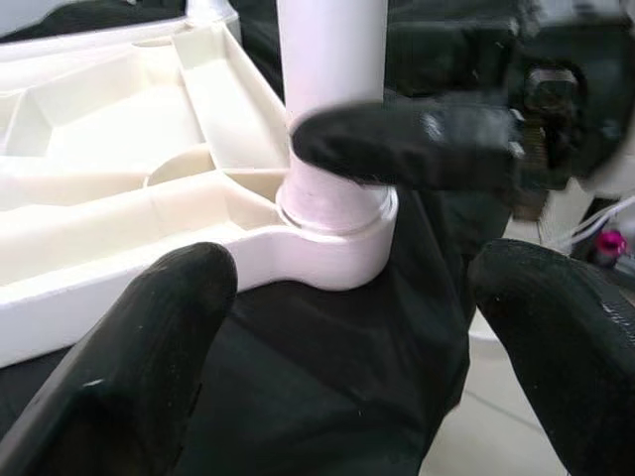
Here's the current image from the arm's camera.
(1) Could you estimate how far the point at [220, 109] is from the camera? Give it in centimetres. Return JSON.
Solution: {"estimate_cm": 29.7}
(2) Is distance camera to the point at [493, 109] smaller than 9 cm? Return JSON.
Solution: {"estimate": false}
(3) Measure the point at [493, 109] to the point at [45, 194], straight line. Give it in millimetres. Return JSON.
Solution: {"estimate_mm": 214}
